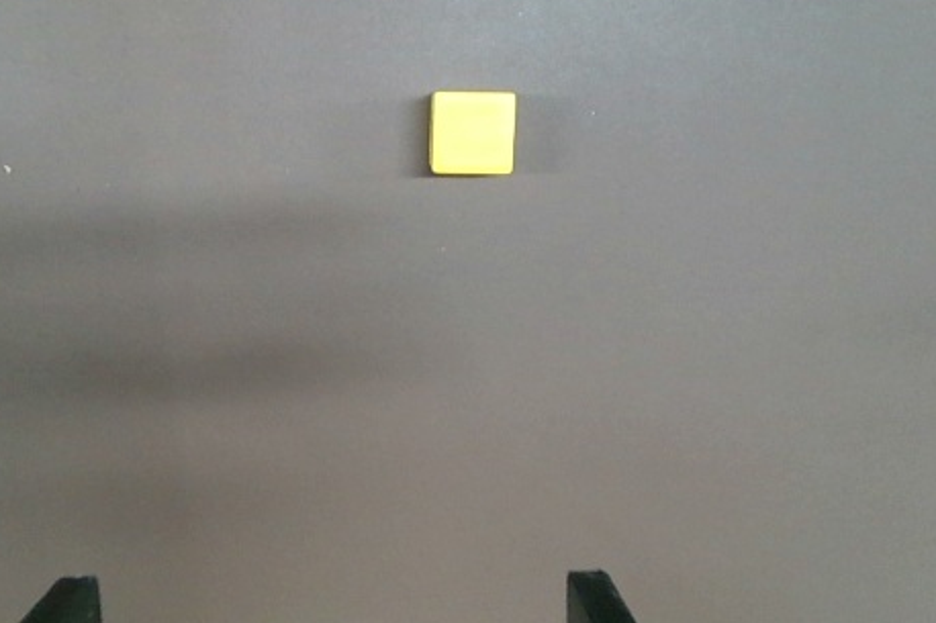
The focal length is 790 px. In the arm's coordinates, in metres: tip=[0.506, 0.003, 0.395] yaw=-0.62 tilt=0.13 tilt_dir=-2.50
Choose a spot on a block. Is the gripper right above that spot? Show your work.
Block: pixel (471, 121)
Spot straight below the gripper: (388, 248)
Gap right in the picture ≈ 0.055 m
Gap up in the picture ≈ 0.087 m
Picture right, in the arm's axes = (cos(yaw), sin(yaw)) = (cos(-0.62), sin(-0.62)) = (0.814, -0.581)
Picture up, in the arm's axes = (-sin(yaw), cos(yaw)) = (0.581, 0.814)
Move = gap right × picture right + gap up × picture up = 0.055 × (0.814, -0.581) + 0.087 × (0.581, 0.814) = (0.095, 0.039) m
New position = tip + move = (0.506, 0.003) + (0.095, 0.039) = (0.601, 0.042) m
Distance to move = √(0.095² + 0.039²) = 0.103 m
Lined up (within 0.02 m)? 0.103 ≥ 0.02, so no
